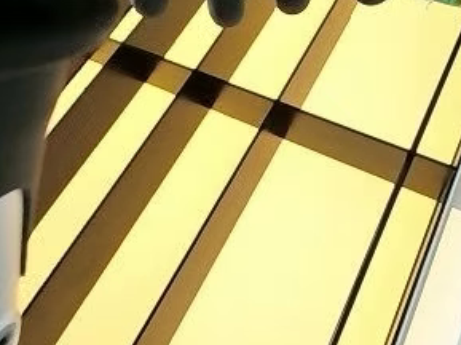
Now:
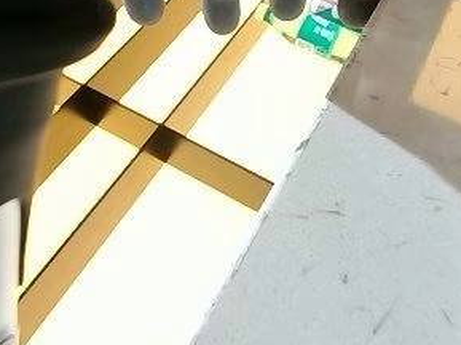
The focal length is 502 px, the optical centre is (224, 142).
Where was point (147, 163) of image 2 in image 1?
[264, 144]
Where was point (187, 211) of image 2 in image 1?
[312, 190]
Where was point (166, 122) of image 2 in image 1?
[278, 98]
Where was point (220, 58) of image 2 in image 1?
[327, 21]
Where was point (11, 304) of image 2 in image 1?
on the gripper
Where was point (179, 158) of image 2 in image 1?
[296, 135]
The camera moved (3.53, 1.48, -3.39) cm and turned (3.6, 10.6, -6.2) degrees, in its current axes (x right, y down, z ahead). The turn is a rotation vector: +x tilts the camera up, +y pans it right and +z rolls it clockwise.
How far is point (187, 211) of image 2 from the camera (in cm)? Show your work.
Same point in image 1: (312, 190)
Lens distortion: small
Corrected for the turn = (312, 190) rotated by (-3.6, -10.6, 6.2) degrees = (211, 225)
Parallax in x = 211 - 187 = 24 px
Pixels from centre = 211 - 224 = -13 px
Depth = (focal length · move right - pixels from centre · move ahead) / parallax = (502 · 3.53 - (-13) · (-3.39)) / 24 = (1772.06 - 44.07) / 24 = 1727.99 / 24 = 72.0 cm
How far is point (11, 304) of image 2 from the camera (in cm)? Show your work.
Same point in image 1: it moves with the camera, so can't triangulate
Depth by eye ≈ 7.9 cm
